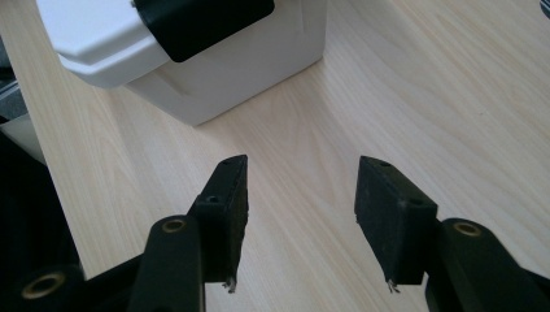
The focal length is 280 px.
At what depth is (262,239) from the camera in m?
0.252

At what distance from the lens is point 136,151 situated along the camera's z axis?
29.3cm

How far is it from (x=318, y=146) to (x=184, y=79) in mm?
130

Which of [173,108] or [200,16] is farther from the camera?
[173,108]

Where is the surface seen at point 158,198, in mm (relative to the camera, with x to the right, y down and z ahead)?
(-114, 42, 277)

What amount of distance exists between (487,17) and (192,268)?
339 millimetres

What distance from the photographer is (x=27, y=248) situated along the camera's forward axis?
0.330 meters

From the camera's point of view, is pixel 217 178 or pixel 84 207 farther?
pixel 84 207

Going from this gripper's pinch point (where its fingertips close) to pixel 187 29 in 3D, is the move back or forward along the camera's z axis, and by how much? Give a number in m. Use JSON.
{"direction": "forward", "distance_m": 0.038}

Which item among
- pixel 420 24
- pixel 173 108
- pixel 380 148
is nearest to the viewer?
pixel 173 108

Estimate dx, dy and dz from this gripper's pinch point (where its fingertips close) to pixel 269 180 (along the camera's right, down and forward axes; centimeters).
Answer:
(-1.4, 1.6, 15.1)

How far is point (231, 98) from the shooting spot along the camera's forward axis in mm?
261

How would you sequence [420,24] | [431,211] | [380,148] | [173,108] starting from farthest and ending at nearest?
[420,24]
[380,148]
[173,108]
[431,211]

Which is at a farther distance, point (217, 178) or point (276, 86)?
point (276, 86)

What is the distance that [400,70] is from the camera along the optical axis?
26.7cm

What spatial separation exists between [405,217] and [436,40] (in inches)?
10.40

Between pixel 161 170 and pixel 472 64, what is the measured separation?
0.314 m

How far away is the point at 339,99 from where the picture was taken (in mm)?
270

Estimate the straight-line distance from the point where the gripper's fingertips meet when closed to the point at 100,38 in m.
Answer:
0.124

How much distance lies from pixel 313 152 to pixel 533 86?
201 millimetres

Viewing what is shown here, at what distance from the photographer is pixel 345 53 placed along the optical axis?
0.917ft

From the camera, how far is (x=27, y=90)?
0.333 meters

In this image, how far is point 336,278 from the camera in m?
0.236

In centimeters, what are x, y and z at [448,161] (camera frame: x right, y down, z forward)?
(15.0, 0.5, 24.3)

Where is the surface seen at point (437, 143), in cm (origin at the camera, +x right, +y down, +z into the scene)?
(14.4, -1.1, 24.8)

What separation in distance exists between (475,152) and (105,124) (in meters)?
0.365

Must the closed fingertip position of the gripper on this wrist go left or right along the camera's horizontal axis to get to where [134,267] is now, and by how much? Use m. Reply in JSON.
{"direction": "left", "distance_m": 0.041}
